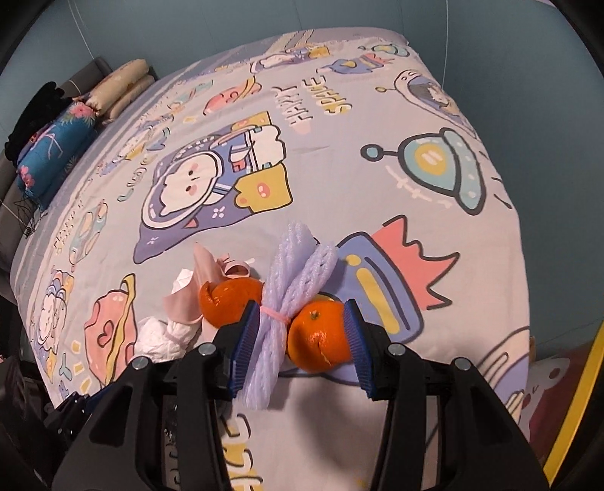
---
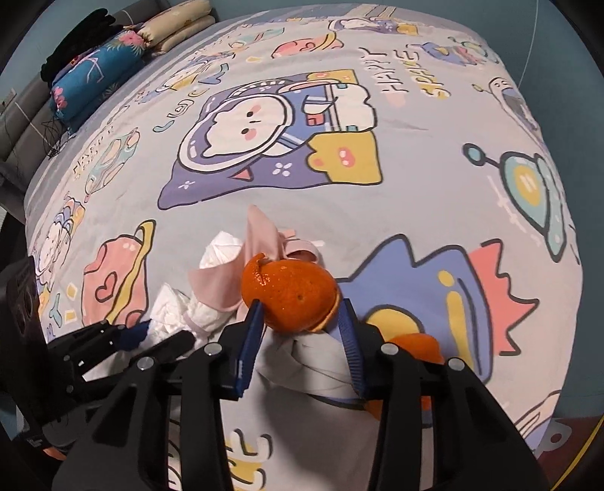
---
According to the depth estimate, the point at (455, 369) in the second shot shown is 60 millimeters from the camera.
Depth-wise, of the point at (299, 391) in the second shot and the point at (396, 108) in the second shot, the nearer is the point at (299, 391) in the second shot.
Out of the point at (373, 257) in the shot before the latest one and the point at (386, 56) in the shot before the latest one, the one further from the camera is the point at (386, 56) in the shot before the latest one.
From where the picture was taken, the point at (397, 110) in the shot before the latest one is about 304 millimeters away.
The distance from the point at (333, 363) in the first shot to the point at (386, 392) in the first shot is 92 millimeters.
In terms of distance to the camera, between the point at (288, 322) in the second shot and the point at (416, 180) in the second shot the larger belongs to the point at (416, 180) in the second shot.
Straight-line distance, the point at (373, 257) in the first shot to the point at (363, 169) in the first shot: 112 millimeters.
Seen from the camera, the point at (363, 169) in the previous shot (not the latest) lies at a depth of 254 millimeters.
